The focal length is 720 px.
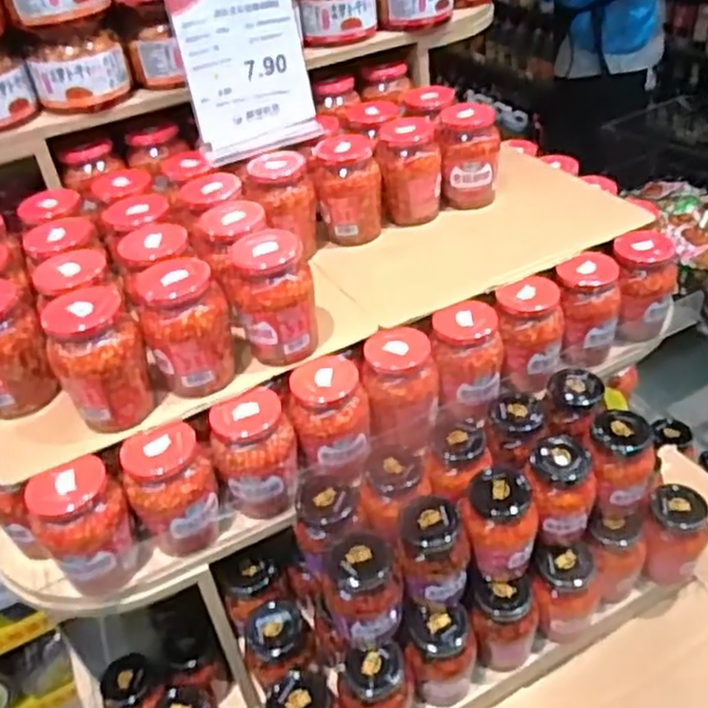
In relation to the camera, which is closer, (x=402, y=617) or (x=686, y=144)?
(x=402, y=617)

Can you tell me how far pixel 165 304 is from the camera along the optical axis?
0.64 metres

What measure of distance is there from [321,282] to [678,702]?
58.2 cm

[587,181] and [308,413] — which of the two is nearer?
[308,413]

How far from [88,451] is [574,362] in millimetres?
545

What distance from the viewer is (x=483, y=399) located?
789 mm

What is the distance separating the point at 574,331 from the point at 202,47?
53.3 cm

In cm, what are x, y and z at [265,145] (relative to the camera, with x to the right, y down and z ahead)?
(-10.9, -25.9, 88.8)

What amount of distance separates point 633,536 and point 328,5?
723mm

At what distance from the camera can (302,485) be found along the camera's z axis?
2.490ft

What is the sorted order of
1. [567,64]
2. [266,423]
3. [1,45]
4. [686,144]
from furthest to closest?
[686,144] → [567,64] → [1,45] → [266,423]

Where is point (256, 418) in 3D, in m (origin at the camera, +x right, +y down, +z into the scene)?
(-0.093, 0.061, 0.687)

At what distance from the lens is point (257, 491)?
2.323 ft

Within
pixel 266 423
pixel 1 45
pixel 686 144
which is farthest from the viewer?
pixel 686 144

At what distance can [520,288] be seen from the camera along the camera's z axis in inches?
31.55

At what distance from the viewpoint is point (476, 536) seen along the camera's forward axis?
0.69 meters

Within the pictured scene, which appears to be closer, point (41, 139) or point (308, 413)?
point (308, 413)

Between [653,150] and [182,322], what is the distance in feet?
7.48

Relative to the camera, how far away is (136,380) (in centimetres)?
66.6

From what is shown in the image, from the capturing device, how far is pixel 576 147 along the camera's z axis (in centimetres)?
229.2

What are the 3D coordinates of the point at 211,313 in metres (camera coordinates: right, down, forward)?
(-0.131, -0.037, 0.662)

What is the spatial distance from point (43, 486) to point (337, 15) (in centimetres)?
65.8

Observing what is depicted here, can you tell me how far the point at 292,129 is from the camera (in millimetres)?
894
